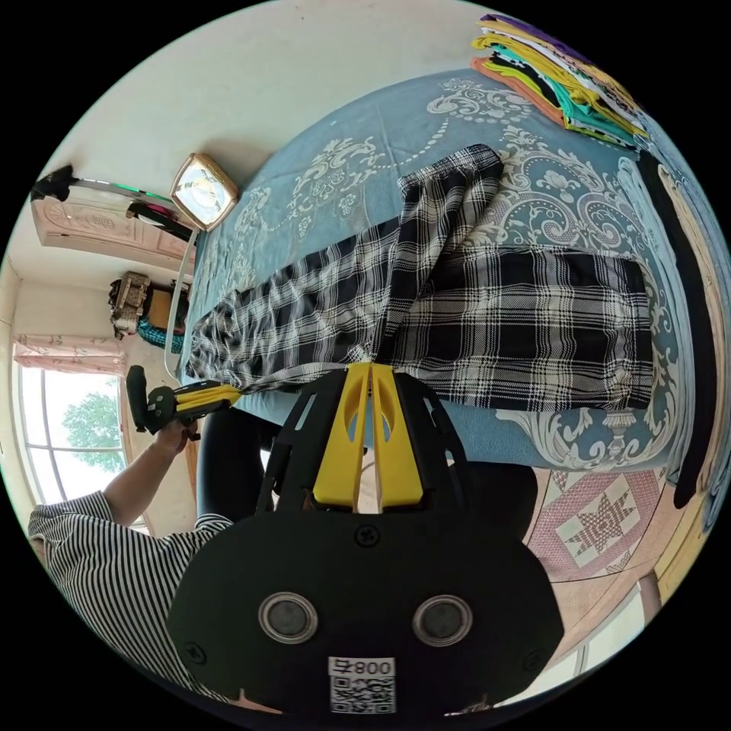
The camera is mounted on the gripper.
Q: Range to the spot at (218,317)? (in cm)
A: approximately 64.8 cm
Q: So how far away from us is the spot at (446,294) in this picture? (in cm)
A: approximately 26.9 cm
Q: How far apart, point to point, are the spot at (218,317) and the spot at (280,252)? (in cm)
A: approximately 35.3 cm
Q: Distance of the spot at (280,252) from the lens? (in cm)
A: approximately 51.1 cm
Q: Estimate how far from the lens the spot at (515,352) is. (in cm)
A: approximately 21.7 cm
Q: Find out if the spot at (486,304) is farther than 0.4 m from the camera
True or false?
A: false
